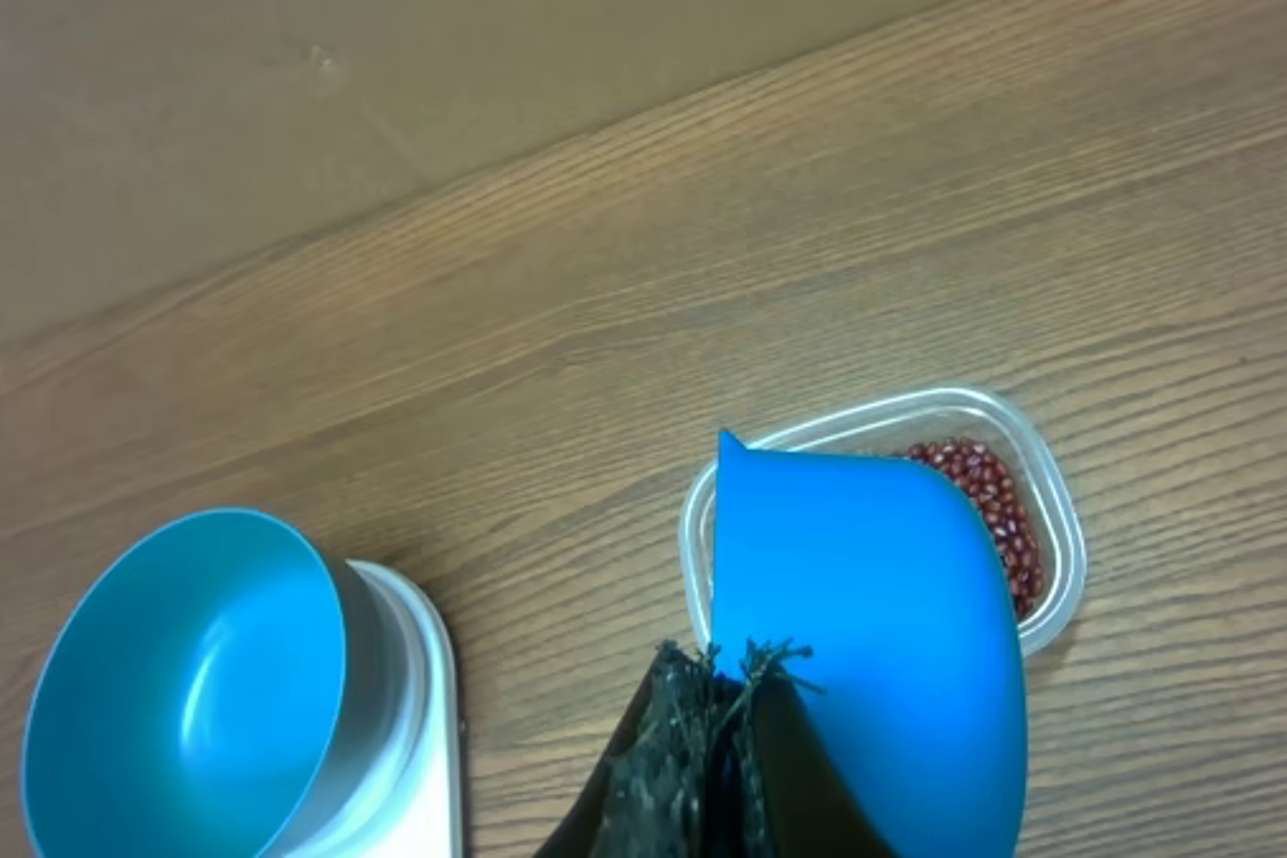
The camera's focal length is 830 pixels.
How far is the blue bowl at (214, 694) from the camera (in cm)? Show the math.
Physical size ≈ 16.6 cm
Edge pixels: (39, 684), (392, 684)
Size in the image = 392 - 39 = 353 px
Depth = focal length · physical size / size in the image = 830 · 16.6 / 353 = 39.0 cm
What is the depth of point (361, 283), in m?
0.56
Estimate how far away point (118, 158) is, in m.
0.51
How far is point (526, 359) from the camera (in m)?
0.50
